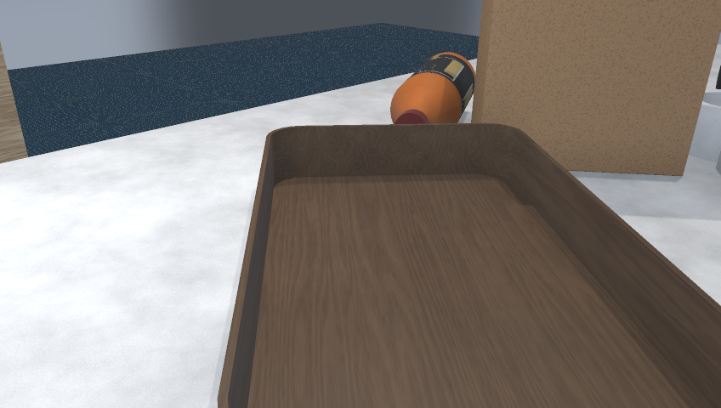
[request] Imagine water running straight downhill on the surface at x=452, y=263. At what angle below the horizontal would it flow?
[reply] about 0 degrees
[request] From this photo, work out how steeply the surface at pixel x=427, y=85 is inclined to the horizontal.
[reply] about 28 degrees
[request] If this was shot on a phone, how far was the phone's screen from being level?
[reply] about 65 degrees
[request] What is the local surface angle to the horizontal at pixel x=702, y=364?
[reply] about 90 degrees
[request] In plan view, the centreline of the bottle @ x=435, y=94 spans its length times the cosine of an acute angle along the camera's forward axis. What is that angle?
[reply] about 17 degrees
